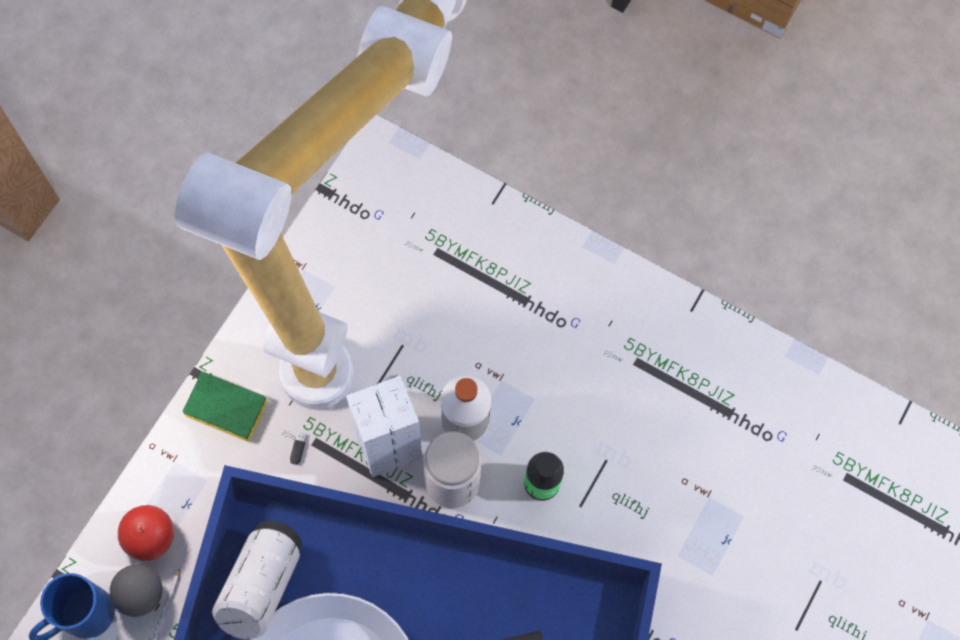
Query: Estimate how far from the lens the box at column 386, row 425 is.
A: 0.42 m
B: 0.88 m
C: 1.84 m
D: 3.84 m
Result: C
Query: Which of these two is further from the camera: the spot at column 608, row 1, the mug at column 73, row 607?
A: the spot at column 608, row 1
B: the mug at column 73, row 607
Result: A
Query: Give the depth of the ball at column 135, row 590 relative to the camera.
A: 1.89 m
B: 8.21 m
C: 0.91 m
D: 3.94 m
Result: A
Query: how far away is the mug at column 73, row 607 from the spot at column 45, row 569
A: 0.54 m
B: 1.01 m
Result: B
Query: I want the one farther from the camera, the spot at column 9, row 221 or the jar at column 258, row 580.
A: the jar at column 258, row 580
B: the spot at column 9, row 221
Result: B
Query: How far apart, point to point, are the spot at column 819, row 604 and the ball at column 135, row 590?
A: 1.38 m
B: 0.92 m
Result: B
